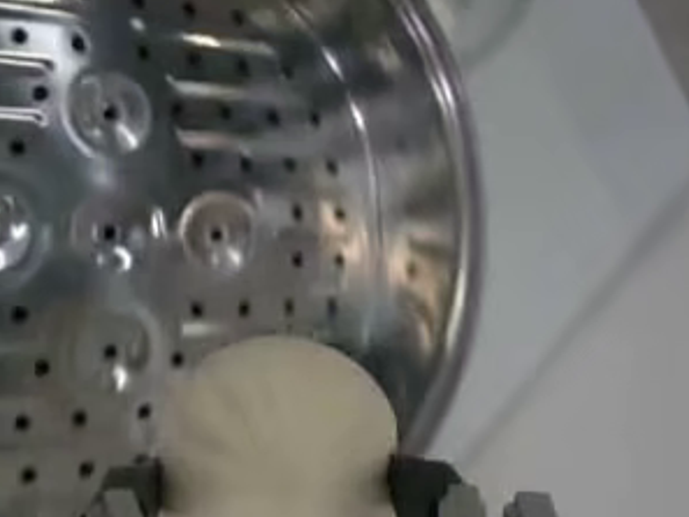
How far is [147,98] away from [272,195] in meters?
0.07

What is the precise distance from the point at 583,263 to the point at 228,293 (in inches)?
16.19

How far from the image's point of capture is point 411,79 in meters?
0.35

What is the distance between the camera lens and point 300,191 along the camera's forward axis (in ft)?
1.23

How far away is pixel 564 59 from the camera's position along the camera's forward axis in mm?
682

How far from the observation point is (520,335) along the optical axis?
0.64 metres

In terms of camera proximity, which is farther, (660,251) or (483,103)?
(660,251)

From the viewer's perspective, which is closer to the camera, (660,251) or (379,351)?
(379,351)

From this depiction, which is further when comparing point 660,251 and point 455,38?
point 660,251

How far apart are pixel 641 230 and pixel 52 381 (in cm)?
56.7

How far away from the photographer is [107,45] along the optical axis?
32.9cm

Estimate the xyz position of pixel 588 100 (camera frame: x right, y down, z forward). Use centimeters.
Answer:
(20.5, -13.4, 69.3)

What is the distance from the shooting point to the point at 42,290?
30.9cm

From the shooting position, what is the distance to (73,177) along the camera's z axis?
1.041 feet

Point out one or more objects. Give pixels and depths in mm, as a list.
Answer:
- perforated tray [80, 235]: 317 mm

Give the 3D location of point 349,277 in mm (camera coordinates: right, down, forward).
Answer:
(1, 9, 381)

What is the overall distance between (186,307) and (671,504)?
336mm

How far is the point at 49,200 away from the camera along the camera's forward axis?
0.31 m
